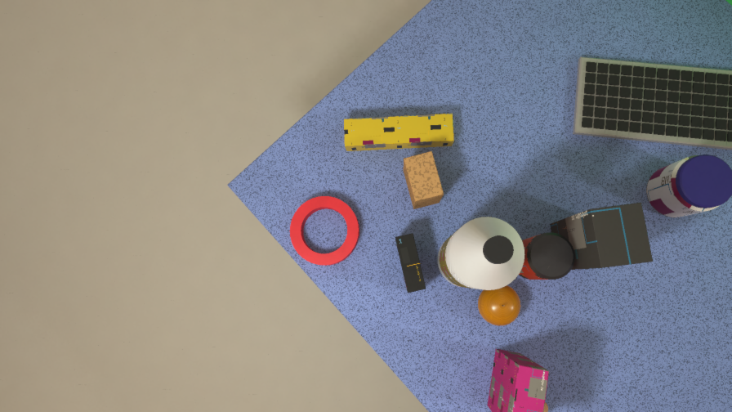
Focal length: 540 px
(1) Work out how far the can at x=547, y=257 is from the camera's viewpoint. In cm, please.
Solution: approx. 75.8 centimetres
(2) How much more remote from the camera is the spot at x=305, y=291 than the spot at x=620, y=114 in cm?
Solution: approx. 78.8 centimetres
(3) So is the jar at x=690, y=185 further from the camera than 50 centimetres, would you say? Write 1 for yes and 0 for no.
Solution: 1
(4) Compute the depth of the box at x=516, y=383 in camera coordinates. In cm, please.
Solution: approx. 69.3 centimetres
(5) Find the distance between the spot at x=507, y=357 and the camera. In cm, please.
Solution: approx. 76.6 centimetres
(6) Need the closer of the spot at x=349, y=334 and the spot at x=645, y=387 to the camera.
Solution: the spot at x=645, y=387
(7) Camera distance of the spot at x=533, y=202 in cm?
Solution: approx. 89.0 centimetres
